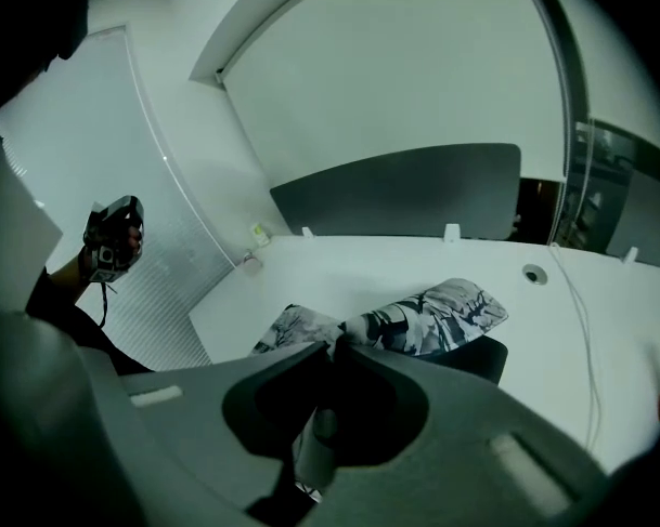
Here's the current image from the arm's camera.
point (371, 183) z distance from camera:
40.9 cm
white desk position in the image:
(400, 264)
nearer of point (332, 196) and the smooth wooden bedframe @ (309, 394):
smooth wooden bedframe not found
